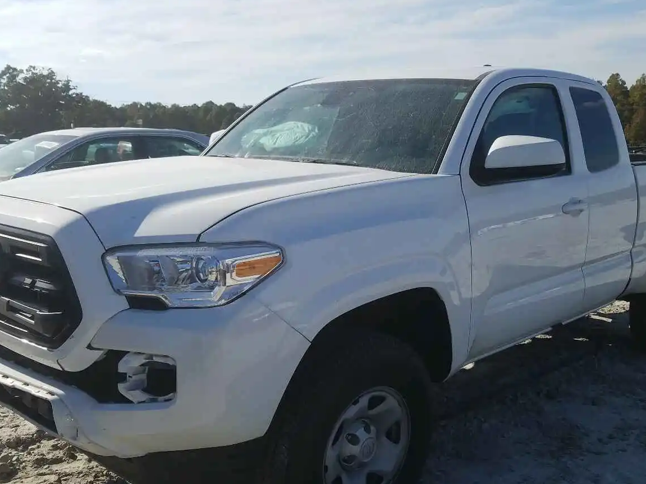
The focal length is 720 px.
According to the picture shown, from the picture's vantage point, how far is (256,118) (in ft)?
14.6

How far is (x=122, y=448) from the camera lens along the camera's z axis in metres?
2.32

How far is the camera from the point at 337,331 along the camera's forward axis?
272 cm

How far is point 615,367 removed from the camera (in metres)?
5.22

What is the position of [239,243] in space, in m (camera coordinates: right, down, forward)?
(-0.28, 0.01, 2.39)

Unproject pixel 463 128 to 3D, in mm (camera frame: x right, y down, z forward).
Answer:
(671, -540, 3435)

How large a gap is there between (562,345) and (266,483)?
387cm

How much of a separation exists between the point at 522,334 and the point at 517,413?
783 millimetres

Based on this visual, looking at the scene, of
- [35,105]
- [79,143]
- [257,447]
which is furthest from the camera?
[35,105]

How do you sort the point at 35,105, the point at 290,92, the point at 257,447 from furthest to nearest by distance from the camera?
the point at 35,105
the point at 290,92
the point at 257,447

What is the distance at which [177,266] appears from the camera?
92.5 inches

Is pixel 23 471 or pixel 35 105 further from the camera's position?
pixel 35 105

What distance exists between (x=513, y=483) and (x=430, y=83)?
6.85ft

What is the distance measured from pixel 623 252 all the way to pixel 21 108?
223 feet

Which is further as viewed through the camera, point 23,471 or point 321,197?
point 23,471

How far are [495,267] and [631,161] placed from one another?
2226mm

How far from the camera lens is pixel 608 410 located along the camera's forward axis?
174 inches

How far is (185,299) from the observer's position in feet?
7.63

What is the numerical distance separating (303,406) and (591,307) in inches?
102

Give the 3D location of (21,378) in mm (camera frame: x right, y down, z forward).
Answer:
(-1092, 493, 2565)

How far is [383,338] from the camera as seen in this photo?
2.81 meters

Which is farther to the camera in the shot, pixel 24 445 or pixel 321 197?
pixel 24 445

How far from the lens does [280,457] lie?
8.12ft
